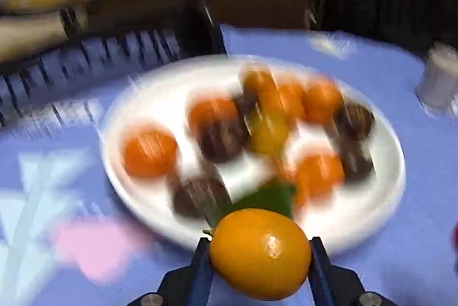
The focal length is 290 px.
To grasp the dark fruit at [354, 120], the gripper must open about 1.5 inches.
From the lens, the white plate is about 10.8 inches away.
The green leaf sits 5.8 inches from the camera.
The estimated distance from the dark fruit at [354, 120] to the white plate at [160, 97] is 7.5 inches.
